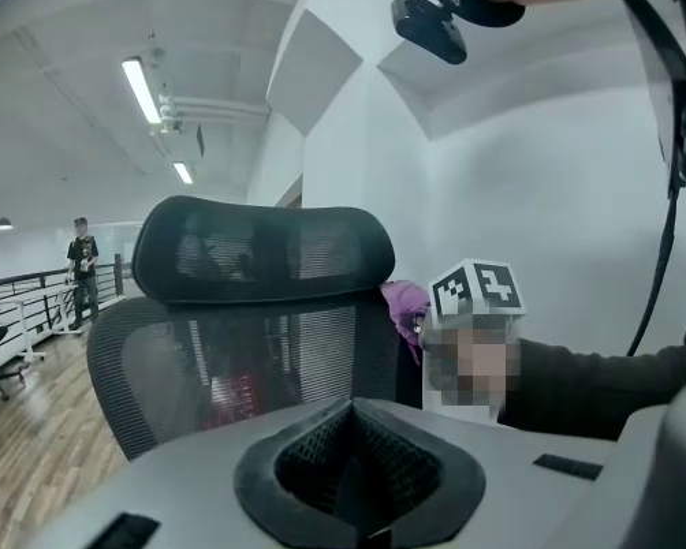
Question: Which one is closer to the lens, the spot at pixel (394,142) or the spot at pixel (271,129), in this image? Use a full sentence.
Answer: Checking the spot at pixel (394,142) against the spot at pixel (271,129), the one with less depth is the spot at pixel (394,142).

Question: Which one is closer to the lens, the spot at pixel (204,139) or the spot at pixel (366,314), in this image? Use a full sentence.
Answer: Checking the spot at pixel (204,139) against the spot at pixel (366,314), the one with less depth is the spot at pixel (366,314).

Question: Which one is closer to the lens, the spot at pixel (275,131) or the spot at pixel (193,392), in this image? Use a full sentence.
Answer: Checking the spot at pixel (275,131) against the spot at pixel (193,392), the one with less depth is the spot at pixel (193,392).

